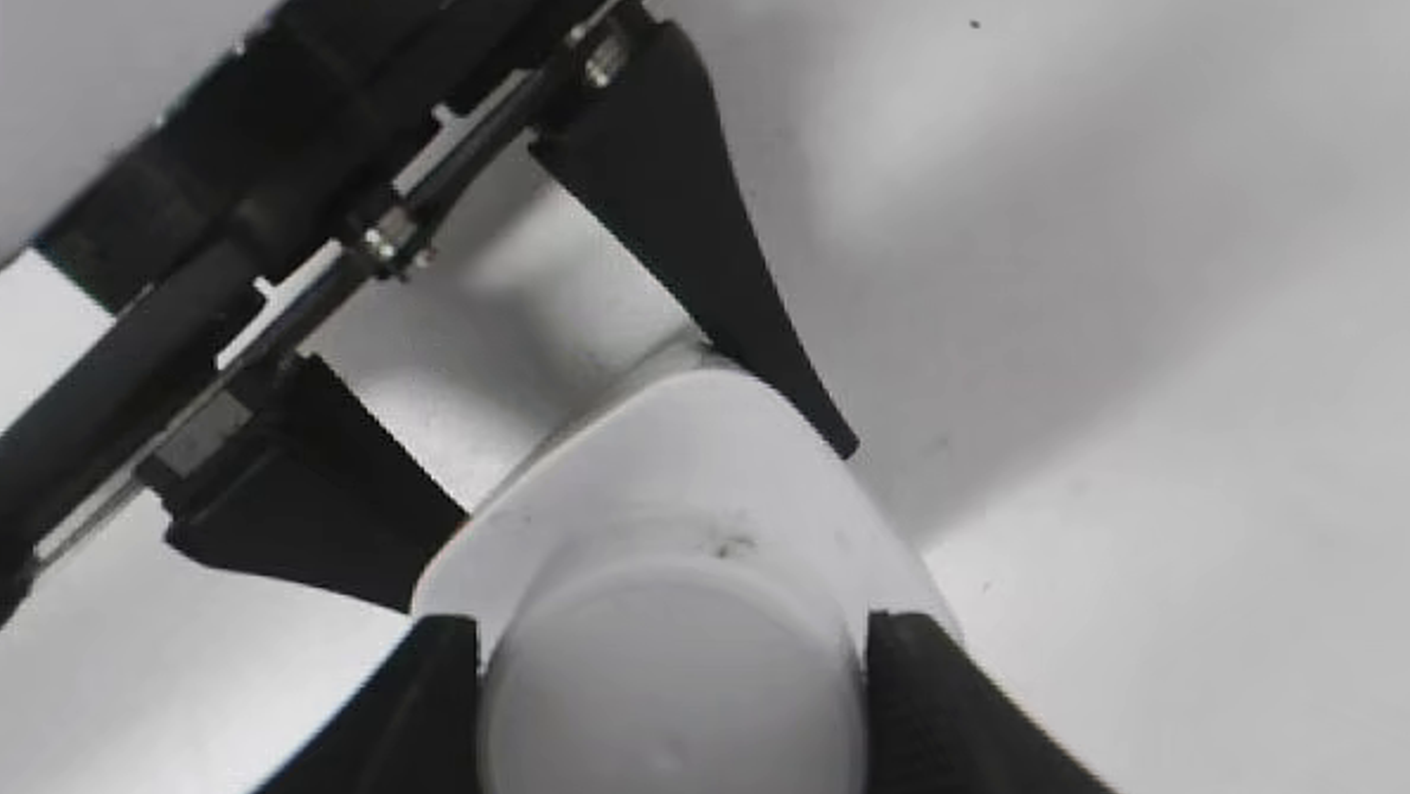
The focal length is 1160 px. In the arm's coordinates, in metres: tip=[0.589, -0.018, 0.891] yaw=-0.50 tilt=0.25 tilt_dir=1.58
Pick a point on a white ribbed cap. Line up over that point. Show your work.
White ribbed cap: pixel (667, 747)
Spot straight below the gripper: (676, 703)
Error right in the image: about 0.000 m
Error up in the image: about 0.001 m
Image right, in the arm's axes = (cos(yaw), sin(yaw)) = (cos(-0.50), sin(-0.50)) = (0.878, -0.479)
Image up, in the arm's axes = (-sin(yaw), cos(yaw)) = (0.479, 0.878)
Move = error right * image right + error up * image up = 0.000 * (0.878, -0.479) + 0.001 * (0.479, 0.878) = (0.000, 0.001) m
Target = tip + move = (0.589, -0.018) + (0.000, 0.001) = (0.589, -0.017) m
Distance to move = sqrt(0.000^2 + 0.001^2) = 0.001 m
Already lined up (within 0.02 m)? 0.001 < 0.02, so yes
